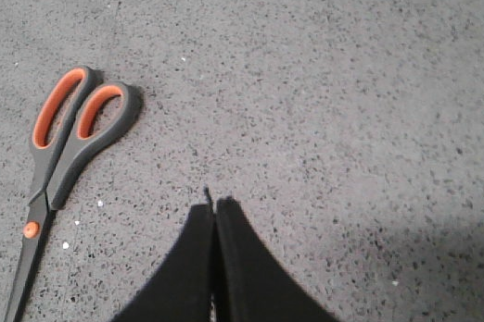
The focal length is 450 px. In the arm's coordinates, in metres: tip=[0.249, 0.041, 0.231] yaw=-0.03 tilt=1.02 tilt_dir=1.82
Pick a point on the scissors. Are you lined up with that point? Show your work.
Scissors: at (62, 154)
Where the gripper would land, going straight down: (326, 313)
Error right in the image ≈ -0.152 m
Error up in the image ≈ 0.109 m
Image right, in the arm's axes = (cos(yaw), sin(yaw)) = (cos(-0.03), sin(-0.03)) = (1.000, -0.030)
Image up, in the arm's axes = (-sin(yaw), cos(yaw)) = (0.030, 1.000)
Move = error right × image right + error up × image up = -0.152 × (1.000, -0.030) + 0.109 × (0.030, 1.000) = (-0.149, 0.114) m
New position = tip + move = (0.249, 0.041) + (-0.149, 0.114) = (0.100, 0.155) m
Distance to move = √((-0.149)² + 0.114²) = 0.188 m
Lined up (within 0.02 m)? 0.188 ≥ 0.02, so no
